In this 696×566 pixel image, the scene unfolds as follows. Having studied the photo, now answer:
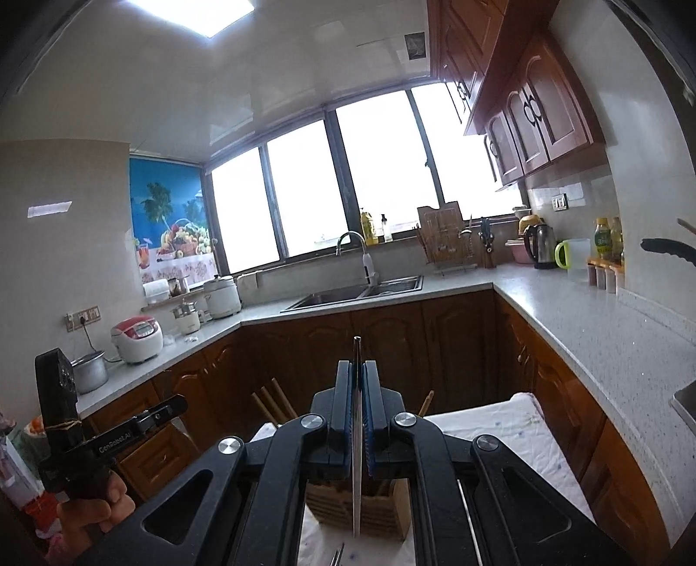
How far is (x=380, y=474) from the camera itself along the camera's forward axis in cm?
6.6

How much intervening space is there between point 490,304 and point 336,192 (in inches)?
48.95

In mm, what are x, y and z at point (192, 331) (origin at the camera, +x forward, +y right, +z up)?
(1351, -936, -193)

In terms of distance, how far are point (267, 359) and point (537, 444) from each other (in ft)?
4.361

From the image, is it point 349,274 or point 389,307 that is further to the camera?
point 349,274

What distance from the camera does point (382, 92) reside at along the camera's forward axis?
58.23 inches

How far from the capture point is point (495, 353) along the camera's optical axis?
104.7cm

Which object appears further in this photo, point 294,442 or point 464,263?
point 464,263

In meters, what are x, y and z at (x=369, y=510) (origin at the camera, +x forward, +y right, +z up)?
(0.226, 0.018, -0.234)

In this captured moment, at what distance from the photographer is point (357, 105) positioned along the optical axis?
5.127ft

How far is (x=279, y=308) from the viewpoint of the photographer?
4.959 feet

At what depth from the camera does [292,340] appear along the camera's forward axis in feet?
4.330

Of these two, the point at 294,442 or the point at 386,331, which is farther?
the point at 386,331

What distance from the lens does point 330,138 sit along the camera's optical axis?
1.643 metres

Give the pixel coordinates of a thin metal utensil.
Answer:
(356, 479)

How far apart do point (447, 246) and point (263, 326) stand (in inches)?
41.96

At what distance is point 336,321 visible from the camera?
1.231 m

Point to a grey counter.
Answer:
(587,331)

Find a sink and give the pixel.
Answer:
[356,296]

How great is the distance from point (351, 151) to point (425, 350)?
4.533 feet
